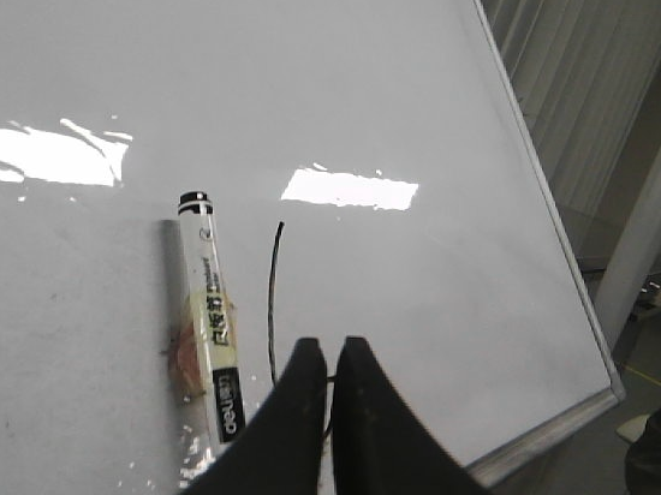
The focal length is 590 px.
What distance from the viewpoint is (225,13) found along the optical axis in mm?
346

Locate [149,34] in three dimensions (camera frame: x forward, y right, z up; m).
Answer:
(0.295, -0.091, 0.107)

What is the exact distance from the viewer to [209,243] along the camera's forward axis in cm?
26.0

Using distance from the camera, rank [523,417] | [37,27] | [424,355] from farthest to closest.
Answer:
[523,417] > [424,355] > [37,27]

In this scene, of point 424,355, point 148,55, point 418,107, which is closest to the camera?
point 148,55

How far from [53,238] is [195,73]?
0.410 ft

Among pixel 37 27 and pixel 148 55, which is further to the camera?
pixel 148 55

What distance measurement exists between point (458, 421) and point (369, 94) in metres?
0.245

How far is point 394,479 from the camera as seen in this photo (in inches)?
2.79

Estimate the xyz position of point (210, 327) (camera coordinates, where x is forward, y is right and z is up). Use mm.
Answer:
(246, -49, -33)

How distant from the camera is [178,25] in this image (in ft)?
1.023

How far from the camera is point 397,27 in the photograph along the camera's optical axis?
53.3 cm

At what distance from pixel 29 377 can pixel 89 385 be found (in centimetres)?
2.2

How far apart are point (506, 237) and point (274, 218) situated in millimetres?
304

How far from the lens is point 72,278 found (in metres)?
0.232

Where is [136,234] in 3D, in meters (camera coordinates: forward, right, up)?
(0.258, -0.084, 0.006)

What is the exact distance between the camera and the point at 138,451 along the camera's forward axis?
231 millimetres

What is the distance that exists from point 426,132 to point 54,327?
0.362m

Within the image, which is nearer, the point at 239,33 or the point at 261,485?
the point at 261,485

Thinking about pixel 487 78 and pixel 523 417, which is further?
pixel 487 78

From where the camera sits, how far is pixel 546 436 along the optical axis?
485 millimetres

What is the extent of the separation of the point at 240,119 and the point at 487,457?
280mm

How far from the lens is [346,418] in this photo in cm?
9.1
